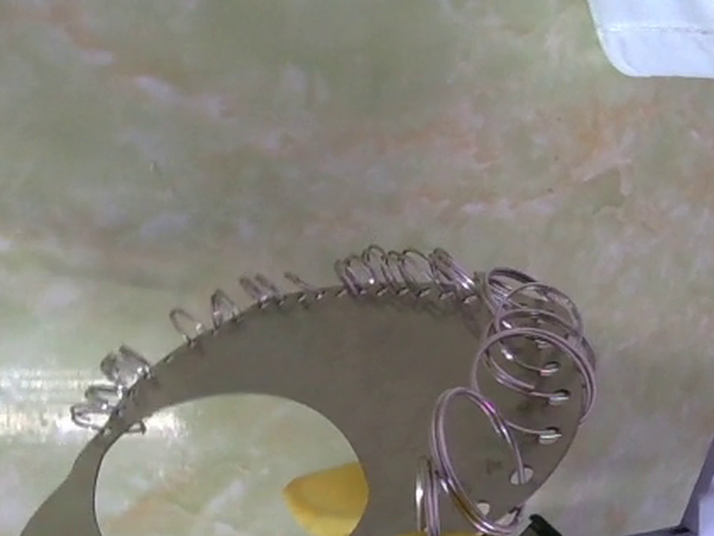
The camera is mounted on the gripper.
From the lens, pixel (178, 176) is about 28.6 centimetres away.
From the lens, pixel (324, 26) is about 30.1 centimetres away.
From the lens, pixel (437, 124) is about 34.5 centimetres away.
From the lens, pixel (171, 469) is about 31.8 centimetres away.
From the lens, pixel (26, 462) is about 28.4 centimetres away.
